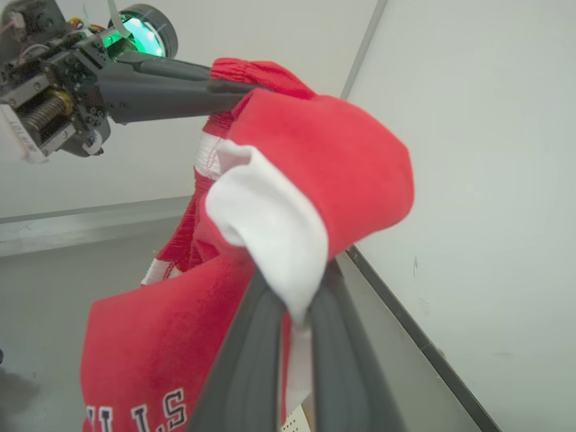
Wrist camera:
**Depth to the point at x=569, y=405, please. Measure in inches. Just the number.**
21.5

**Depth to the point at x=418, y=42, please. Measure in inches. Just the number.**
27.5

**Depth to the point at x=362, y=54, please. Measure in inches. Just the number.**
32.7

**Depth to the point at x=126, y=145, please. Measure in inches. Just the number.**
28.6

